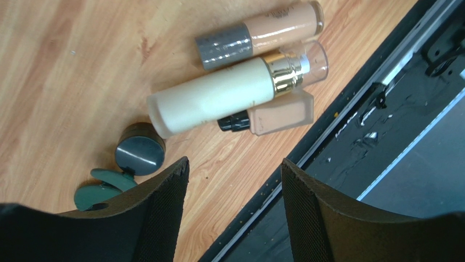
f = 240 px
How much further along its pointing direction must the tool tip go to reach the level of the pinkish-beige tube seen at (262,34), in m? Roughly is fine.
Around 0.11 m forward.
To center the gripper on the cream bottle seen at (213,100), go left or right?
Left.
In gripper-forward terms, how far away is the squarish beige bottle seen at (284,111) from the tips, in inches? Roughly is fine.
Something like 4 in.
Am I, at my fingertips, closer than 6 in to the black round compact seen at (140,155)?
yes
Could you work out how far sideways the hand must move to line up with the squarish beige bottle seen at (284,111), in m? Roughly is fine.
From here, 0.05 m right.
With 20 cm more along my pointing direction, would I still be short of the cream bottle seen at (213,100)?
no
